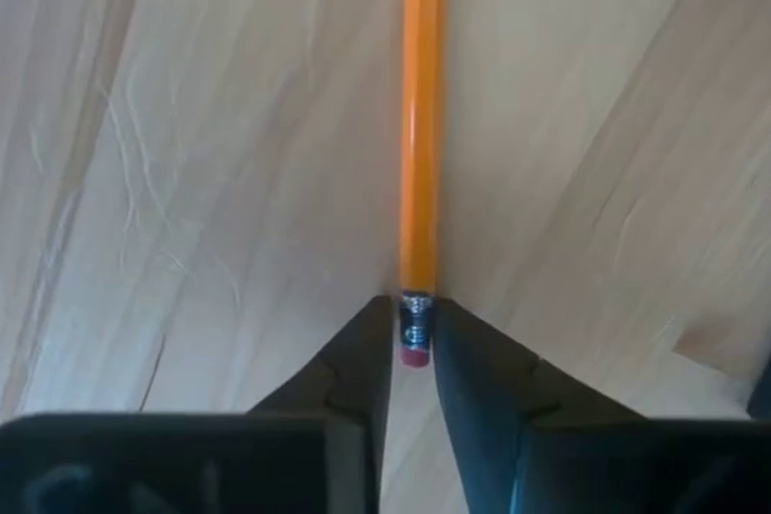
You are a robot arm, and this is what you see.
In end-effector coordinates, the vertical delta from the gripper's pointing axis to the metal ferrule located at (x=414, y=310) is 1.4cm up.
The metal ferrule located at (x=414, y=310) sits 9.2cm from the camera.
